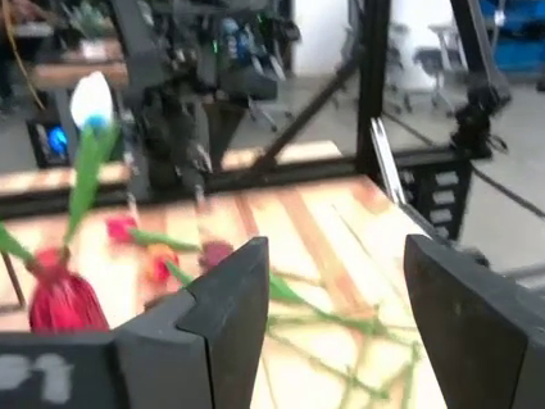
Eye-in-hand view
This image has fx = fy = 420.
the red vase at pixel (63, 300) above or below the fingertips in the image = below
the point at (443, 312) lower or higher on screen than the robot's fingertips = lower
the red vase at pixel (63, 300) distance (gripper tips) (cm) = 35.7
